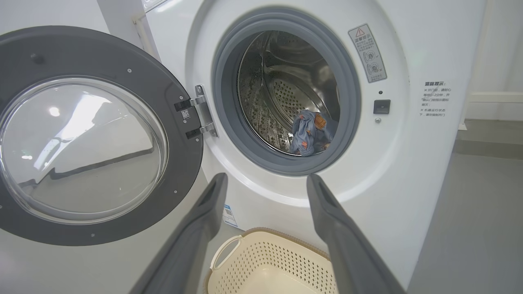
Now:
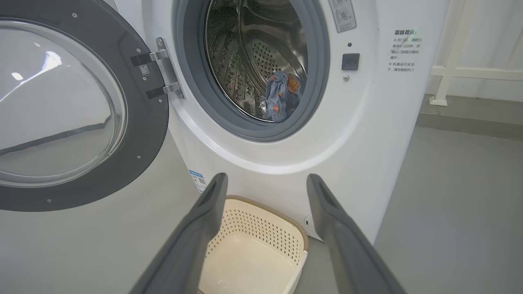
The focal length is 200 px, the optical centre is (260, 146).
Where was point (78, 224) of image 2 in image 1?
[107, 257]
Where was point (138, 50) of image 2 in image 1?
[181, 98]
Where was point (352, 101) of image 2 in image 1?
[384, 140]
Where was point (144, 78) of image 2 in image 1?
[184, 121]
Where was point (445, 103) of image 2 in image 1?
[464, 127]
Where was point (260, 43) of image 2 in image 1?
[281, 82]
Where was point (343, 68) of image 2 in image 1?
[374, 112]
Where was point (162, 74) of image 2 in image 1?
[199, 116]
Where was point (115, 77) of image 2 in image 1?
[160, 121]
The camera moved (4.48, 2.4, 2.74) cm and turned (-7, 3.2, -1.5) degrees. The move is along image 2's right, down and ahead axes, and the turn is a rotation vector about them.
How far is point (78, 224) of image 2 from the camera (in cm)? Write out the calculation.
Match in image 1: (107, 257)
Lens distortion: too large to triangulate
Depth ≈ 69.8 cm
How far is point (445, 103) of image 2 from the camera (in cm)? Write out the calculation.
Match in image 1: (464, 127)
Lens distortion: too large to triangulate
Depth ≈ 81.6 cm
